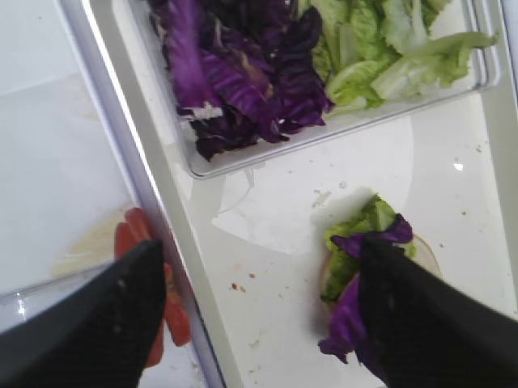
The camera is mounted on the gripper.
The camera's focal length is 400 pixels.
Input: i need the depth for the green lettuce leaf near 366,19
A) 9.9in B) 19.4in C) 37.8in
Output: A)
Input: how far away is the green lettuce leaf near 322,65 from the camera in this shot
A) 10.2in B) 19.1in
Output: A)
